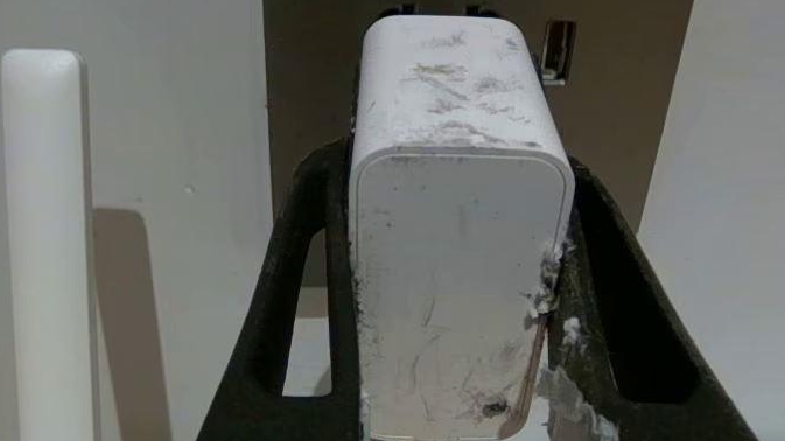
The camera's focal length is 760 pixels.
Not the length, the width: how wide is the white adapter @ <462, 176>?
2.9 cm
